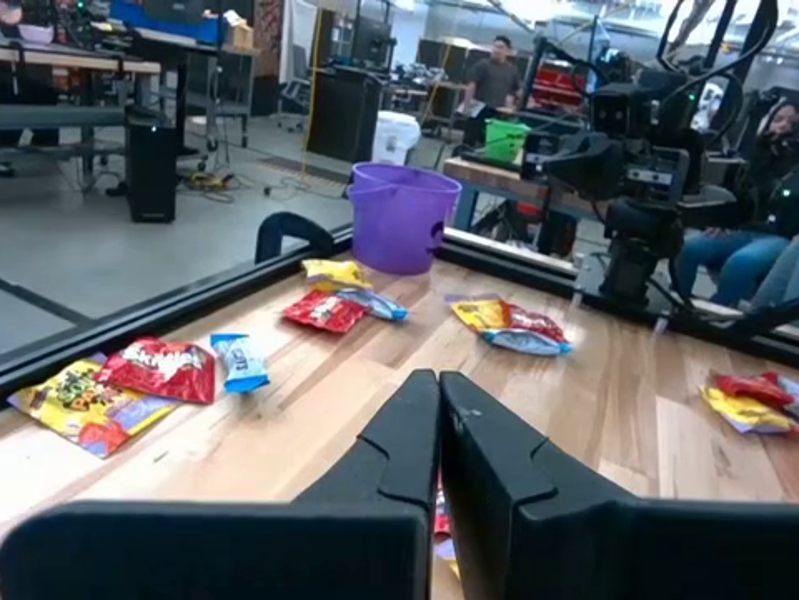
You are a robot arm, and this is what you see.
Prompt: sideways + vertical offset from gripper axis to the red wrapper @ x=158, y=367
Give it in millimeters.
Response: left: 183 mm, down: 122 mm

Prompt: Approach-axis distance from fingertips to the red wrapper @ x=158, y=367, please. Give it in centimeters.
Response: 26 cm

